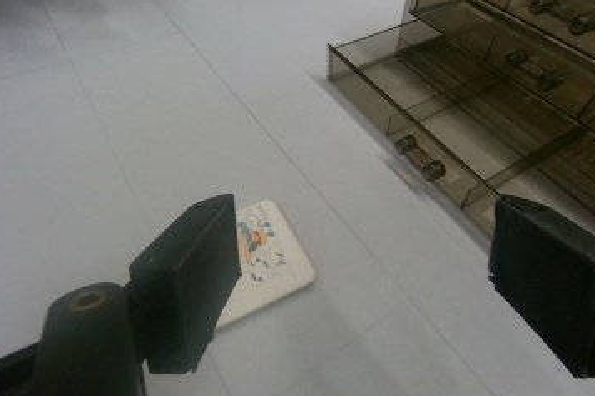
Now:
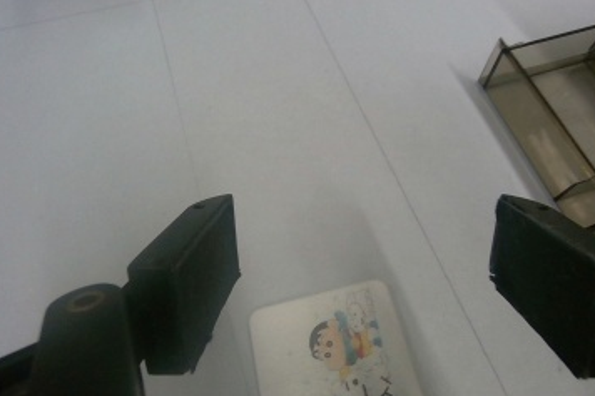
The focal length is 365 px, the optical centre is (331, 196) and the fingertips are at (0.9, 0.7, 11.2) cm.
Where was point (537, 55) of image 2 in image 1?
[359, 54]
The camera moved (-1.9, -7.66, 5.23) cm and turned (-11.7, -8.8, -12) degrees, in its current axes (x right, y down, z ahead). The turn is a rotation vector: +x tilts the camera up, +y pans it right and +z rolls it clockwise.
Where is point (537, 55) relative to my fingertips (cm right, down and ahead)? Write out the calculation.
Same point in image 1: (359, 54)
Lens distortion: small
Corrected for the turn = (359, 54) rotated by (11.7, 8.8, 12) degrees = (465, -30)
Parallax in y = -30 − 55 = -85 px
Pixels from centre = -30 − 196 = -226 px
Depth = (focal length × move down − pixels from centre × move ahead) ÷ parallax = (365 × (-7.66) − (-226) × 5.23) ÷ (-85) = (-2795.9 − (-1181.98)) ÷ (-85) = -1613.92 ÷ (-85) = 19.0 cm
Right of the camera ≈ 10.8 cm
Down from the camera ≈ -7.5 cm
Offset = (right, down, depth) − fingertips = (10.8, -7.5, 19.0) − (0.9, 0.7, 11.2) = (9.9, -8.2, 7.8) cm
Between the fingers? no
